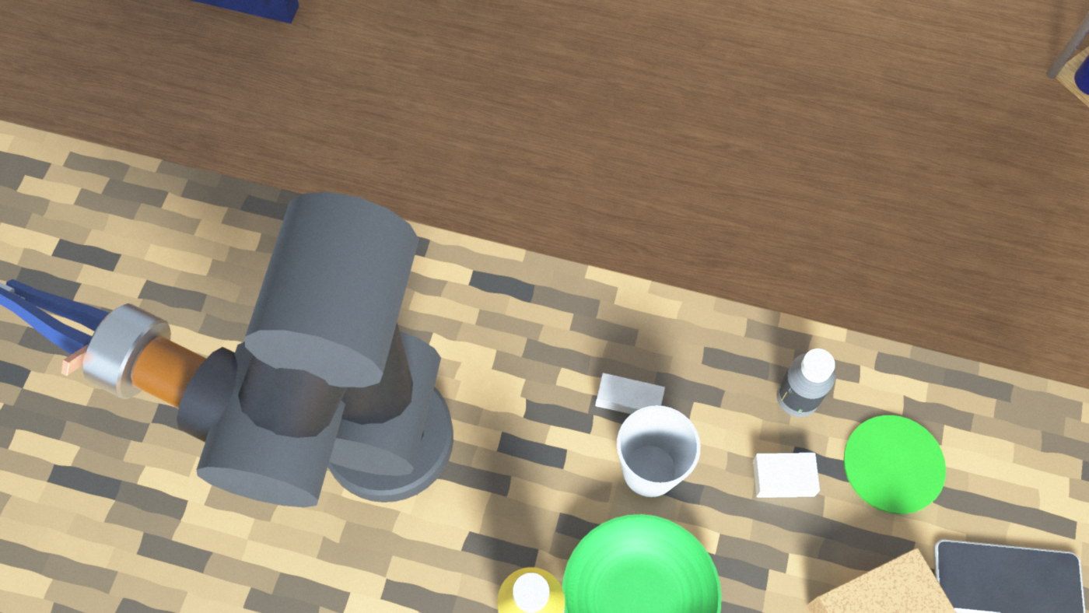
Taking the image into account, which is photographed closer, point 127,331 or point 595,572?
point 127,331

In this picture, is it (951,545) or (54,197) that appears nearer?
(951,545)

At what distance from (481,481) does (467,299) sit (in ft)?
0.670

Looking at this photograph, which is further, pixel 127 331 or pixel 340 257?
pixel 127 331

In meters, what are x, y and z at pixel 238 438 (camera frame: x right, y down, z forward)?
(-0.241, 0.104, 0.896)

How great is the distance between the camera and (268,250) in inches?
49.66

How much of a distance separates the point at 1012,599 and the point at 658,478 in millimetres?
360

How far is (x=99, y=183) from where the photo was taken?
1294mm

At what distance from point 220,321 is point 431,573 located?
35.9cm

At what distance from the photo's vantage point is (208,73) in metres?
2.135

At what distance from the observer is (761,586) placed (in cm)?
111.7

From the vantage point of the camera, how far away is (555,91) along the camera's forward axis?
6.980ft

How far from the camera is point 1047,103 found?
2.129 metres

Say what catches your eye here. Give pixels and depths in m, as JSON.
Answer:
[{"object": "bottle", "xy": [530, 593], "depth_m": 0.953}, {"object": "box", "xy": [628, 394], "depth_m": 1.175}]

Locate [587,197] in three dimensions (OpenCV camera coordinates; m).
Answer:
(0.077, -0.194, 2.035)

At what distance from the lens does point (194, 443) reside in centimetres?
117.0

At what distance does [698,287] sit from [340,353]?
4.066 feet

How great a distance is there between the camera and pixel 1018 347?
1926 millimetres
